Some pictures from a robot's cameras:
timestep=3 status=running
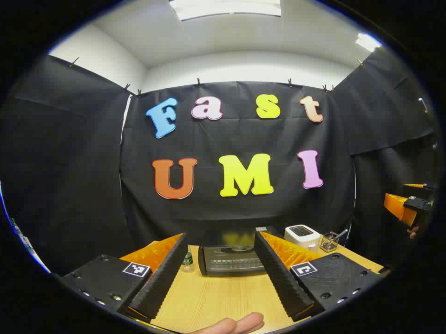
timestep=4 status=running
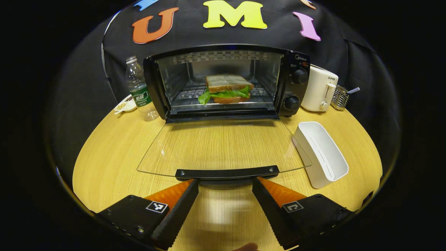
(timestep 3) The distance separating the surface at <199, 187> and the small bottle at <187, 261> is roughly 20.6 inches.
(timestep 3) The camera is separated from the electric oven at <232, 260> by 17.0 inches.
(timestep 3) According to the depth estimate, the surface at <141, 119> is 38.0 inches from the camera.
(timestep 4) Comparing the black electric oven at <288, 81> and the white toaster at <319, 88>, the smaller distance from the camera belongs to the black electric oven.
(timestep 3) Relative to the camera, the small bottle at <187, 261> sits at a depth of 18.1 inches.
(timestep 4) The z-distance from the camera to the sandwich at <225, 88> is 9.0 inches.
